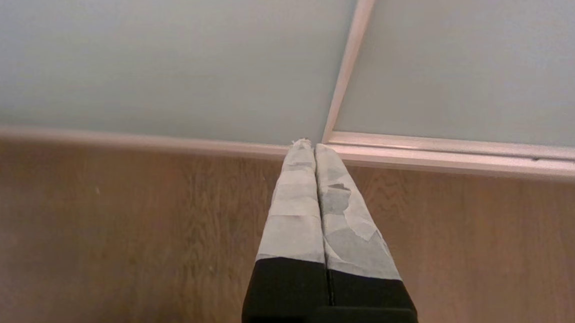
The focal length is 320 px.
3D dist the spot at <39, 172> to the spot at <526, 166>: 45.1 inches
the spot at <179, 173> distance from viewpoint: 30.9 inches
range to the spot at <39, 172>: 31.0 inches
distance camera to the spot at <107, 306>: 28.2 inches
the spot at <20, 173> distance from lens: 31.0 inches
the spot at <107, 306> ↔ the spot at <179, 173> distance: 13.5 inches
